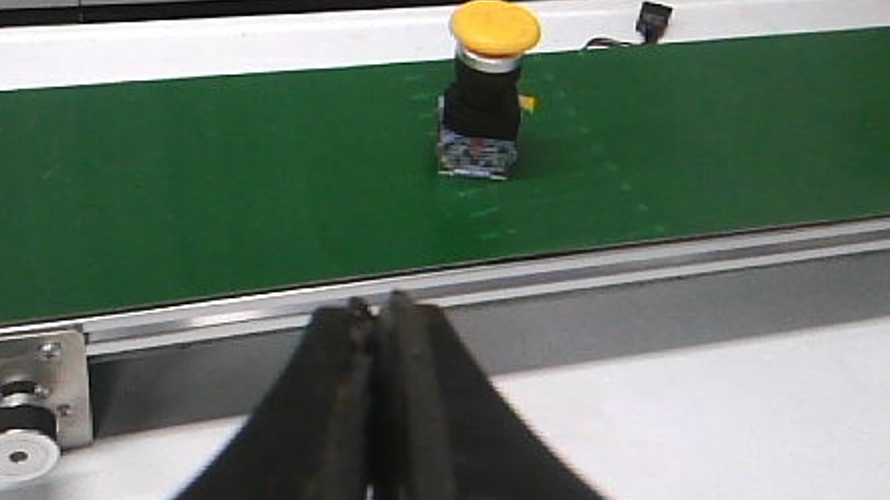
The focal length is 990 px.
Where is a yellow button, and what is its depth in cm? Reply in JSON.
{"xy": [497, 27], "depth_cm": 41.2}
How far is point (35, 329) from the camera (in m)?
0.36
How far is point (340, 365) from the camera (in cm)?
10.2
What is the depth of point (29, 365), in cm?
36.3
